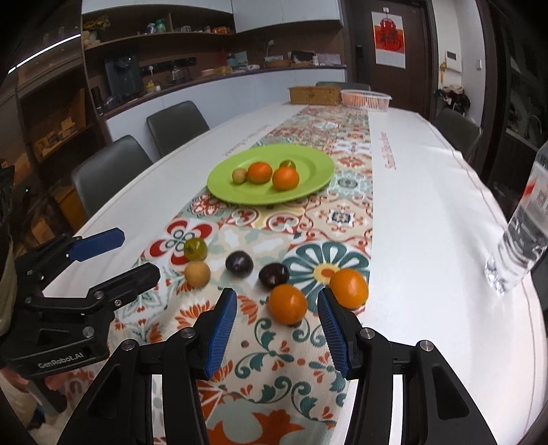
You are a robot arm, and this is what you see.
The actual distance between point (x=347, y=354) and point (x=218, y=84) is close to 1.756 m.
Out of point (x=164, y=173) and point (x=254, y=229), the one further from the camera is point (x=164, y=173).
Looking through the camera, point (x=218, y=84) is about 1.258 m away.
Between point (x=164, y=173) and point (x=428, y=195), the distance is 0.574 m.
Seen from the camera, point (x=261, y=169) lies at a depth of 0.322 m.
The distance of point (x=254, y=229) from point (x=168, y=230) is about 0.137 m.
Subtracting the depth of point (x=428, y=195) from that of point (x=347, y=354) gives -0.213 m.
